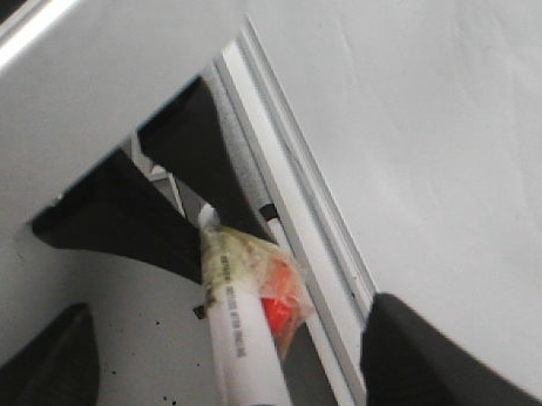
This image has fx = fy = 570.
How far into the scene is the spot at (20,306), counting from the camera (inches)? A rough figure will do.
Depth: 37 inches.
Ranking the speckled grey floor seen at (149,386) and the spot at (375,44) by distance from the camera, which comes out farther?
The speckled grey floor seen at (149,386) is the farther one.
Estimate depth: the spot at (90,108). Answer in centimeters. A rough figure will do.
I'd estimate 8 centimeters.
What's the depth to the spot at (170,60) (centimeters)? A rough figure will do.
It's roughly 8 centimeters from the lens.
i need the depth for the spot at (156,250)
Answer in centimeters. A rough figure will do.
It's about 18 centimeters away.
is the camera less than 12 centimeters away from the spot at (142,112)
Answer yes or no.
yes
